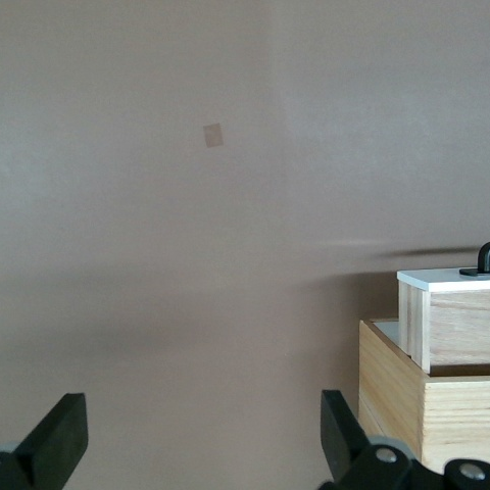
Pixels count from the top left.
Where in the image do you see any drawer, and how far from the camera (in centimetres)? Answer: <472, 306>, 39.9 cm
